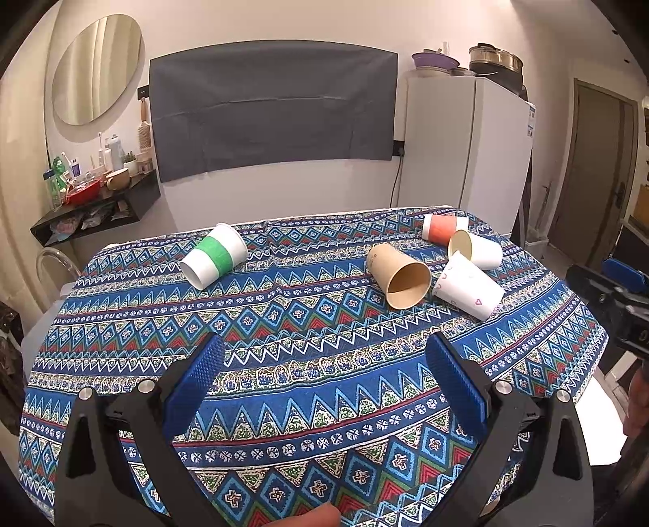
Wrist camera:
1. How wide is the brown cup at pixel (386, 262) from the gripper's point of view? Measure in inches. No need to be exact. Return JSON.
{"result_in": 4}
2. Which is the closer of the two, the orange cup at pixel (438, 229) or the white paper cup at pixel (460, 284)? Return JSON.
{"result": "white paper cup"}
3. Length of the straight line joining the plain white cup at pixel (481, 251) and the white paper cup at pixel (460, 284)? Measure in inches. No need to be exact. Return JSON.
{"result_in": 5}
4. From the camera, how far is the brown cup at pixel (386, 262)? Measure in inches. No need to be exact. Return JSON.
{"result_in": 13}
